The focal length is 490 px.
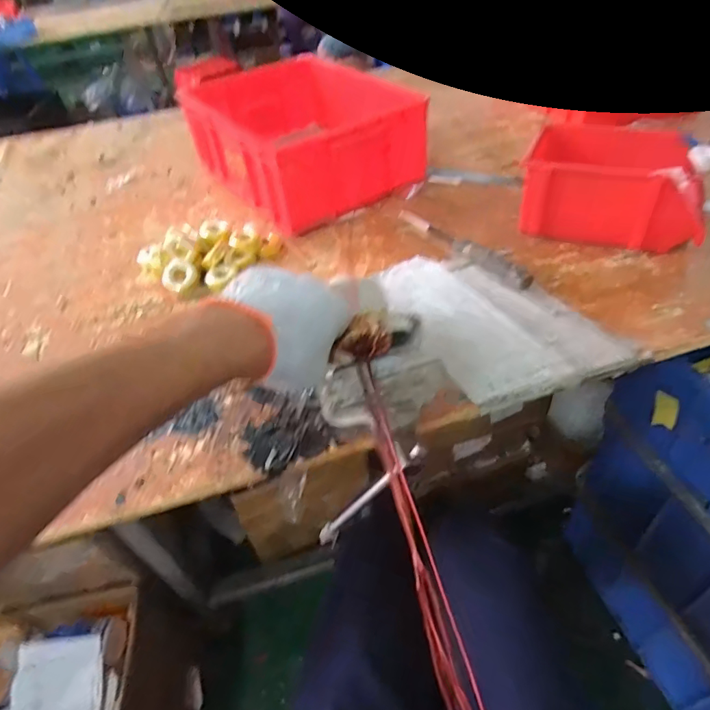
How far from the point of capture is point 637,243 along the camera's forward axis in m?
0.692

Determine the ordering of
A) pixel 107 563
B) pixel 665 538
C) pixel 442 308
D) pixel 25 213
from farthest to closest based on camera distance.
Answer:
1. pixel 25 213
2. pixel 107 563
3. pixel 665 538
4. pixel 442 308

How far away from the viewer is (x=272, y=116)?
1.032 metres

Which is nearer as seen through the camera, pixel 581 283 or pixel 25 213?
pixel 581 283

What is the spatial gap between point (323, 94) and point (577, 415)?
101.5 centimetres

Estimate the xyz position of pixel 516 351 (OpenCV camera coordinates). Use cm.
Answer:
(19.2, -0.4, 58.7)

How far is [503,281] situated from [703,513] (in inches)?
17.57

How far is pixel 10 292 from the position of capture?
2.683ft

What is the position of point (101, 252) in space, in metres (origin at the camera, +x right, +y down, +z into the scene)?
(-0.448, -0.180, 0.878)

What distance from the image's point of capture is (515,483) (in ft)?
4.128

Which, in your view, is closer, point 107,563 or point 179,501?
point 179,501

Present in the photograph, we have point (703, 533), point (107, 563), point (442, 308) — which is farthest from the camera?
point (107, 563)

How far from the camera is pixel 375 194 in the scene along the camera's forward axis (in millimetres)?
879

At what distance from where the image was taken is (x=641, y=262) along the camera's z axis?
2.260ft

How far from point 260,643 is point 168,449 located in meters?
0.765

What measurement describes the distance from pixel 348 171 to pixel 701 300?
0.542 meters

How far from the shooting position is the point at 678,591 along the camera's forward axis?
32.80 inches

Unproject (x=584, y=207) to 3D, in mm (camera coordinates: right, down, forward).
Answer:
(324, -209, 700)

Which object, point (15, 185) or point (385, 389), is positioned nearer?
point (385, 389)

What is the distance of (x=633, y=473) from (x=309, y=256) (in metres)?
0.655

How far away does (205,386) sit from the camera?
29.1cm

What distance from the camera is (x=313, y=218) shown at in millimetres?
825

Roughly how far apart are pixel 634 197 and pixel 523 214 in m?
0.152
